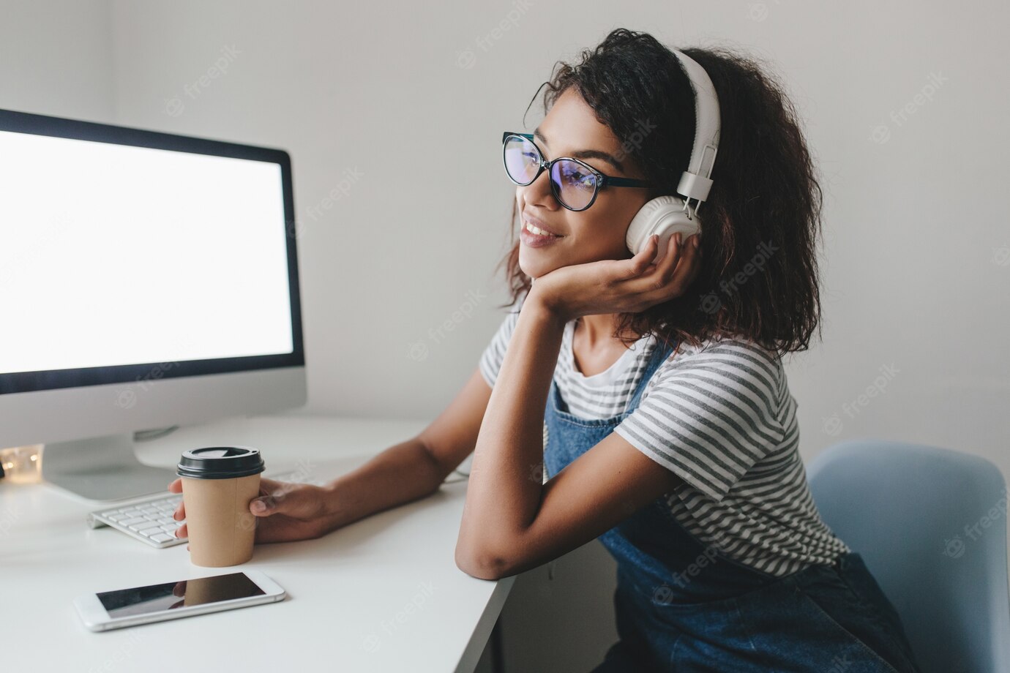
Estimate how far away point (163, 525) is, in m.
0.934
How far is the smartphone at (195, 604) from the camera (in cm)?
71.1
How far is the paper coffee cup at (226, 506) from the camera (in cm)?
80.8
